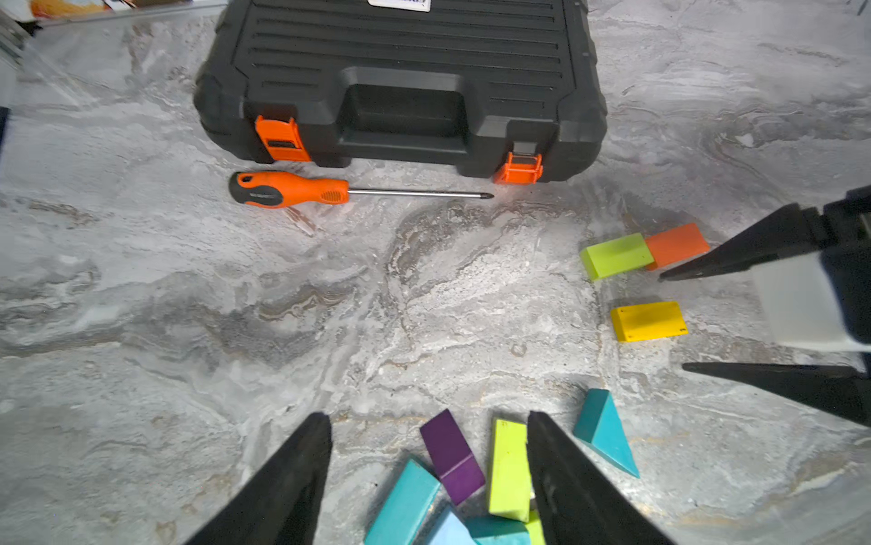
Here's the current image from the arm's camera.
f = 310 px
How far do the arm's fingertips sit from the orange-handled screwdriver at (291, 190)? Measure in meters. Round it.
0.26 meters in a straight line.
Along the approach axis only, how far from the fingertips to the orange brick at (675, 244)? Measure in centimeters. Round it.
Around 21 centimeters forward.
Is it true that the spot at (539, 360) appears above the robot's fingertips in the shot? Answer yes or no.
Yes.
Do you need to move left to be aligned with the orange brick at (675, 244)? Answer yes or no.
No
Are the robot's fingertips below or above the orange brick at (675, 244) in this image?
In the image, the robot's fingertips are below the orange brick at (675, 244).
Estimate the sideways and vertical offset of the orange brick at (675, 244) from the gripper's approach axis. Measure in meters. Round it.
Move 0.24 meters right and 0.04 meters down.
